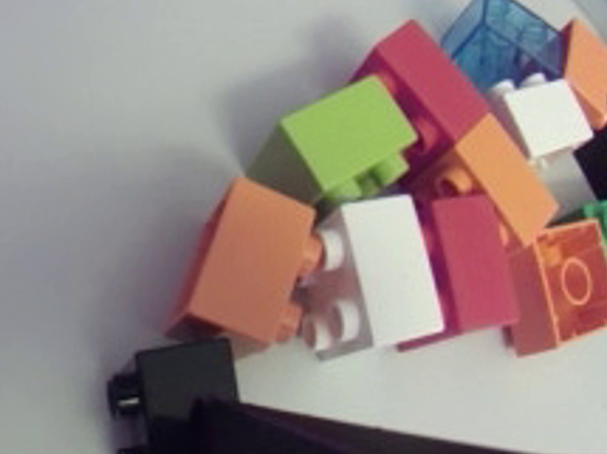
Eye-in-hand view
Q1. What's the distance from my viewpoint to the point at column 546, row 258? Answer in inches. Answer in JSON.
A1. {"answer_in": 7}

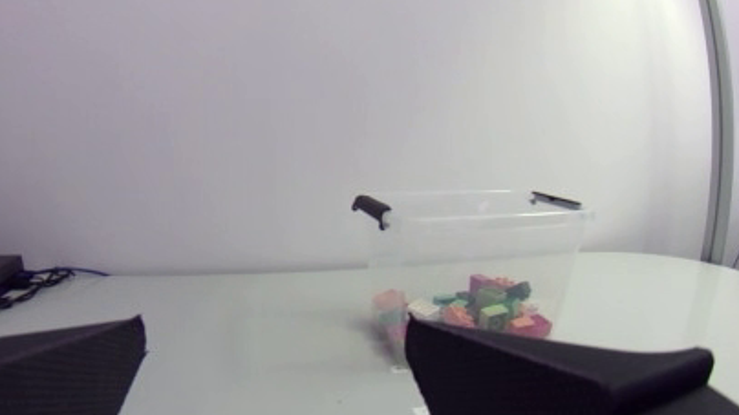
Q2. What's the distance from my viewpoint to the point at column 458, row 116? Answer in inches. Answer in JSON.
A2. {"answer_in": 33}

